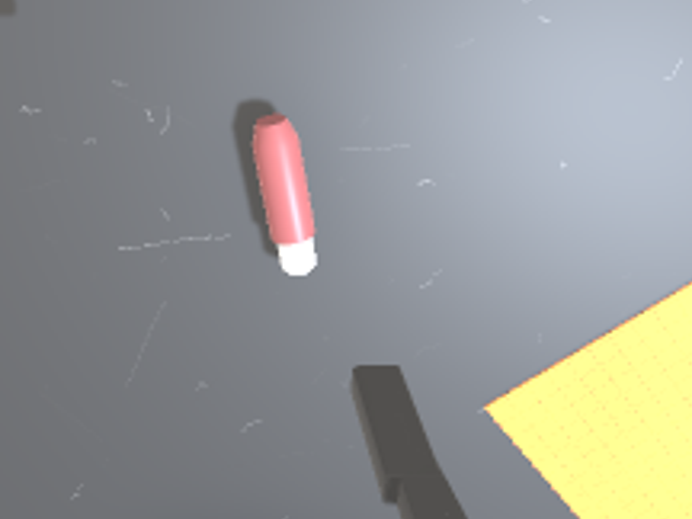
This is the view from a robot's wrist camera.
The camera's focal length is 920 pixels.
> depth of the plug near column 286, row 193
Use cm.
29.6
> 61 cm: is the surface at column 248, row 107 farther than that from the camera? True or false?
false
> Quick one: depth of the surface at column 11, row 72 (cm)?
27.4
> Say the depth of the surface at column 597, row 72. Use cm.
31.2
> Quick check: how far is the plug near column 286, row 193 from the surface at column 440, row 145 (cm)?
5.5
